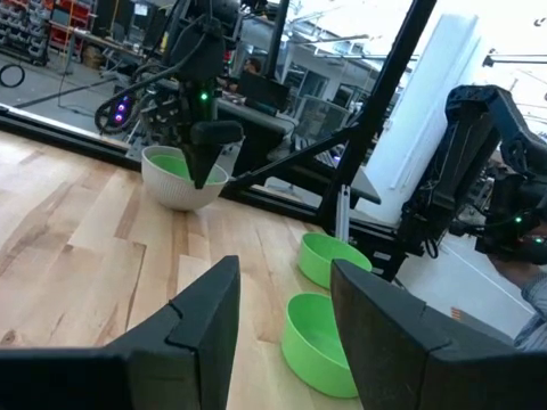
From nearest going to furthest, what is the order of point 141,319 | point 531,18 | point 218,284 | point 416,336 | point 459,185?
point 416,336
point 218,284
point 141,319
point 459,185
point 531,18

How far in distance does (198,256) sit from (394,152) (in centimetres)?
332.7

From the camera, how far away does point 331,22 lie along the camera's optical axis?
13.371 feet

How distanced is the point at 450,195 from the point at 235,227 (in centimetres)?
51.1

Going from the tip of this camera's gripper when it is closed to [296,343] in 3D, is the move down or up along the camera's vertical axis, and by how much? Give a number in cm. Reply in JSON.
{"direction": "down", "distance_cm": 11.3}

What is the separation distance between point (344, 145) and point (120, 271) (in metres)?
0.565

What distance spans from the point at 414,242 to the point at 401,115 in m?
2.886

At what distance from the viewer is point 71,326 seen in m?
0.310

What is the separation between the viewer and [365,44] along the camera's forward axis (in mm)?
4040

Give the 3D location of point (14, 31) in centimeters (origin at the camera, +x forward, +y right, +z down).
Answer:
(352.1, -258.7, -173.6)

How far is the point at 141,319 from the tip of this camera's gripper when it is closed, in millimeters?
291

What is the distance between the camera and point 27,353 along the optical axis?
0.034 metres

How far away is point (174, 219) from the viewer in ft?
1.947

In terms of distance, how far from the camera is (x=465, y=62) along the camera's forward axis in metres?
3.287

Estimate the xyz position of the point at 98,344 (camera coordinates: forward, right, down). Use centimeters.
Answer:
(30.2, -14.9, 11.9)

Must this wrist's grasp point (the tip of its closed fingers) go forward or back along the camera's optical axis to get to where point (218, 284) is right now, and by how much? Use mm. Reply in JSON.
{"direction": "back", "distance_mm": 25}

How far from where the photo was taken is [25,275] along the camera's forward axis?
34.1 centimetres

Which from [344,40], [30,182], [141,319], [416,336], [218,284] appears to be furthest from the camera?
[344,40]

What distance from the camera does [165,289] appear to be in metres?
0.415

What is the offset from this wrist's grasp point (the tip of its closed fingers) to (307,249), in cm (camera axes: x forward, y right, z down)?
(46.0, 4.7, 4.9)

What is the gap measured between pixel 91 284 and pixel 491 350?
0.386 meters

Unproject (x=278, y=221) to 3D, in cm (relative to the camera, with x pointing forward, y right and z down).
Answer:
(77.4, 1.0, 3.5)

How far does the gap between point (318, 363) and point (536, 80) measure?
374.1 cm

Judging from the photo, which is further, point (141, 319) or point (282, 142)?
point (282, 142)

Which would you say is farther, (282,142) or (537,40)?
(537,40)

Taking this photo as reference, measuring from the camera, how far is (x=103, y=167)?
2.172ft

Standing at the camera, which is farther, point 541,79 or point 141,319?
point 541,79
